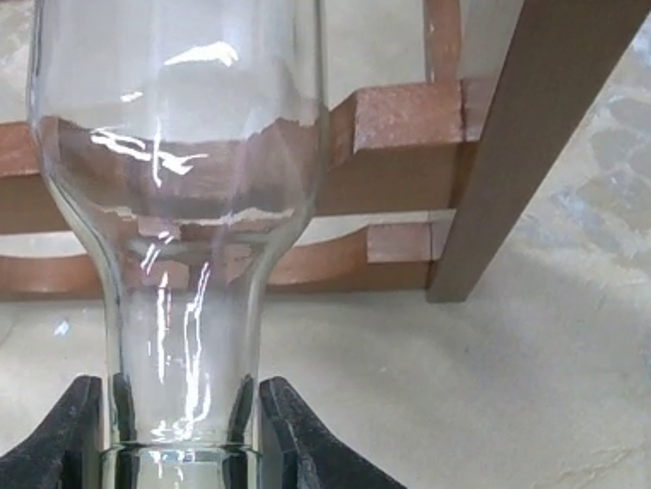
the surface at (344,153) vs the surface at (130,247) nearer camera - The surface at (130,247).
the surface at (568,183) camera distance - 0.314 m.
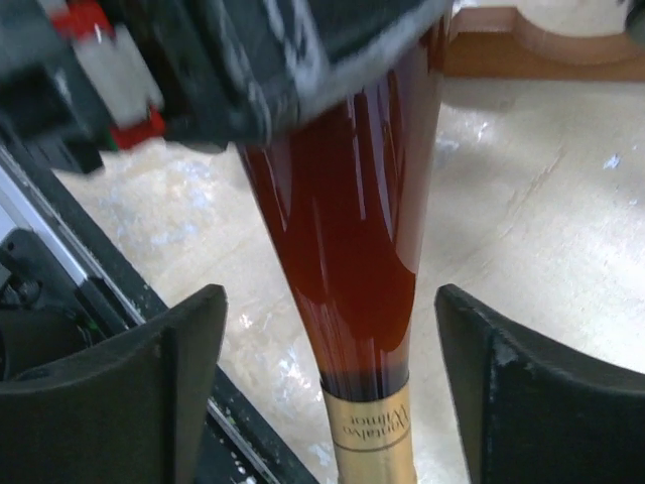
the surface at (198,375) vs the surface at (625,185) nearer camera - The surface at (198,375).
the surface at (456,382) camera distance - 0.129 m.
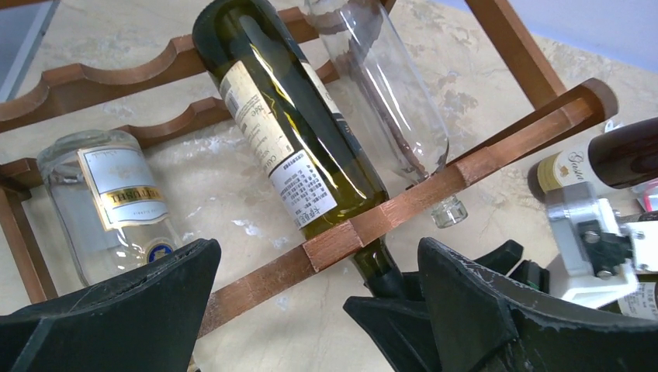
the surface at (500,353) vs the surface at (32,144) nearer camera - The surface at (500,353).
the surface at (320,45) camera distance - 0.488 m.
